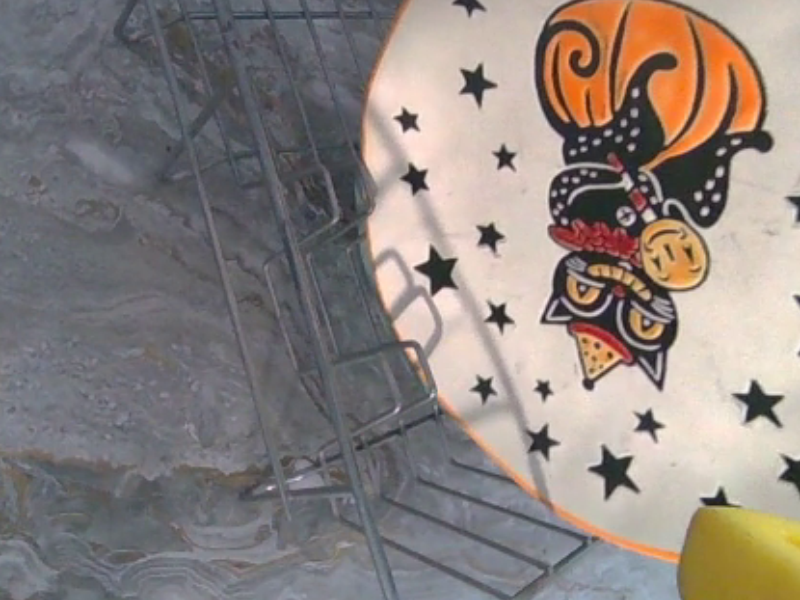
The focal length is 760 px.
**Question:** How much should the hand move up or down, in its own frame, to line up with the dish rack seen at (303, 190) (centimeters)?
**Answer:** down 6.9

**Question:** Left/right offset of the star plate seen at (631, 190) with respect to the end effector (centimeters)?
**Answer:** right 10.4

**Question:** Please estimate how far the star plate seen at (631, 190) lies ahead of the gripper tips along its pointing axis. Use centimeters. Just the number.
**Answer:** 15.7

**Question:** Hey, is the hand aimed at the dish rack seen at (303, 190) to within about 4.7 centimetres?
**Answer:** No

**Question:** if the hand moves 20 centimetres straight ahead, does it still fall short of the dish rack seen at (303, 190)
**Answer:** Yes

